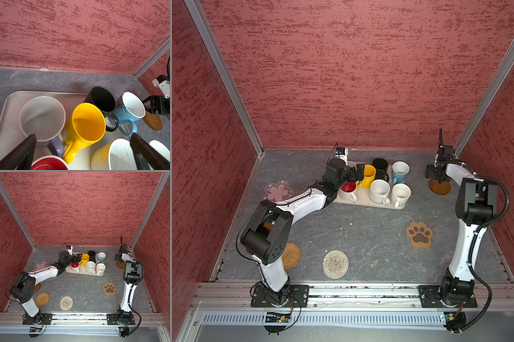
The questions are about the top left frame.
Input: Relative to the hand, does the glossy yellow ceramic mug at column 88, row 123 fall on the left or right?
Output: Right, as far as I can tell.
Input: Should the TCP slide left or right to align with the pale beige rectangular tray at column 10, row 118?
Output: I'd say left.
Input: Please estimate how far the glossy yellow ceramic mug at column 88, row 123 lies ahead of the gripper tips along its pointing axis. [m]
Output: That'd be 0.129 metres.
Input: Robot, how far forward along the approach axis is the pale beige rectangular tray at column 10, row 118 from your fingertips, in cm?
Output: That'd be 12.1 centimetres.
